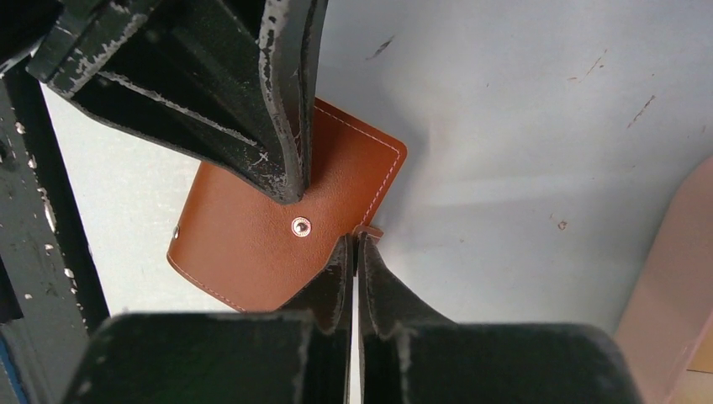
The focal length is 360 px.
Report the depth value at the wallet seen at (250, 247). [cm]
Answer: The camera is 16.0 centimeters from the wallet seen at (250, 247).
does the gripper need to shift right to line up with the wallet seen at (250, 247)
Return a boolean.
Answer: false
